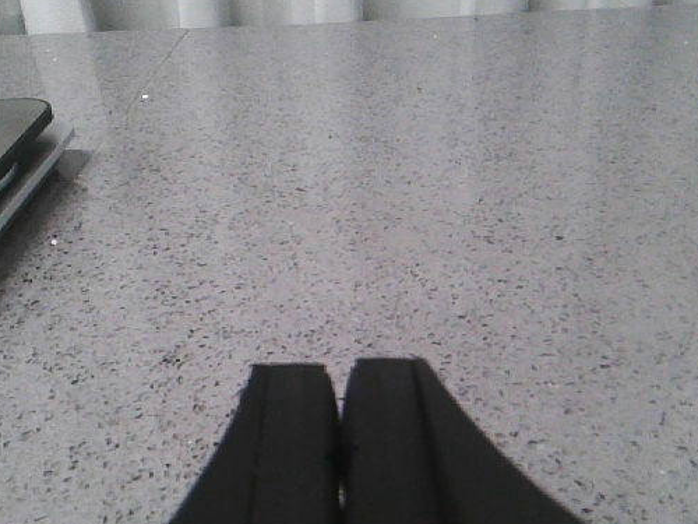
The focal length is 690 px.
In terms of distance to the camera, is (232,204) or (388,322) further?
(232,204)

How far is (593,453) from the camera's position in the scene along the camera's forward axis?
0.206m

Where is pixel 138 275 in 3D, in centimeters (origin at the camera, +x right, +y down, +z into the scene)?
(-8.9, 0.6, 28.9)

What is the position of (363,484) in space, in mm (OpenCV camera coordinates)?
(2, 26, 82)

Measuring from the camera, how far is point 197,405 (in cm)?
22.5

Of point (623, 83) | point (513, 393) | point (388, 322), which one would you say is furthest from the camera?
point (623, 83)

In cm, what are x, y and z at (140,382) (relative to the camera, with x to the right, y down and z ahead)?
(-7.1, 4.1, 23.5)

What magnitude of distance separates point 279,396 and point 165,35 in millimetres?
601

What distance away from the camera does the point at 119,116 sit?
1.476 feet

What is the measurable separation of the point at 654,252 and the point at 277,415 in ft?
0.803

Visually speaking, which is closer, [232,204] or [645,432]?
[645,432]

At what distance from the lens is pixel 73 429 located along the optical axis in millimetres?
217

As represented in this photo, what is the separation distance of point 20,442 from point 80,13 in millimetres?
549

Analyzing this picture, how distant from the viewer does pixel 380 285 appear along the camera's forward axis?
279 millimetres

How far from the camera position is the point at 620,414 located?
219 mm

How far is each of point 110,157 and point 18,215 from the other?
0.250 feet

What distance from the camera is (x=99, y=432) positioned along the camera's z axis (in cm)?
21.6

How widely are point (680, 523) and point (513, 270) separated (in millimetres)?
119

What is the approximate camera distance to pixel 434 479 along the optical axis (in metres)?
0.082

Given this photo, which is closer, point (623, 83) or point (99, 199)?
point (99, 199)

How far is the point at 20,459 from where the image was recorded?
0.207 meters

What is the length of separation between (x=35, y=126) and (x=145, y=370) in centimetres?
16.8

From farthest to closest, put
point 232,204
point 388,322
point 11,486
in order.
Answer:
point 232,204 → point 388,322 → point 11,486
